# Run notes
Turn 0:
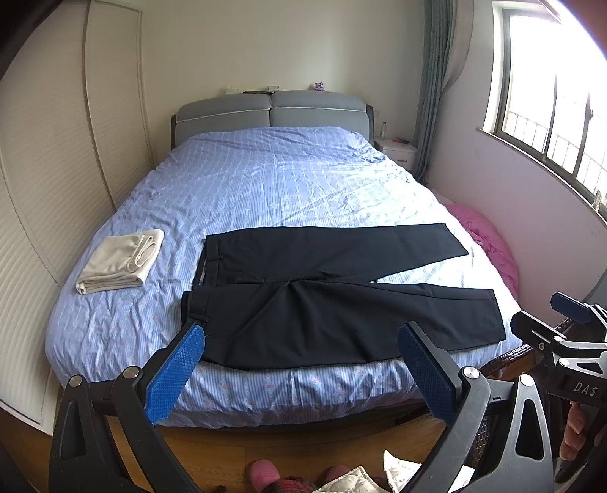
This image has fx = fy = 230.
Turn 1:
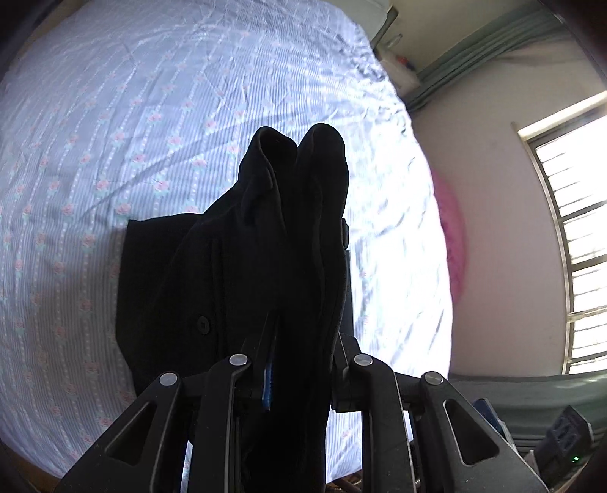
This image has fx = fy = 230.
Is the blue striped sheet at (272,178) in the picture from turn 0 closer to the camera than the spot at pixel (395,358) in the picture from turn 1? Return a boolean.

false

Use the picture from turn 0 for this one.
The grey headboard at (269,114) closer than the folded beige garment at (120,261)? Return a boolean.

false

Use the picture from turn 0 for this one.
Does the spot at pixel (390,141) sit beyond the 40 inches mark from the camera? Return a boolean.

true

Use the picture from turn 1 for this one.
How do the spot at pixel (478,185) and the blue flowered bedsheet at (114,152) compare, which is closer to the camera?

the blue flowered bedsheet at (114,152)

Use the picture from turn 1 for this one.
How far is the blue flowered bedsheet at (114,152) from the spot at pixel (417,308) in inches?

26.2 inches

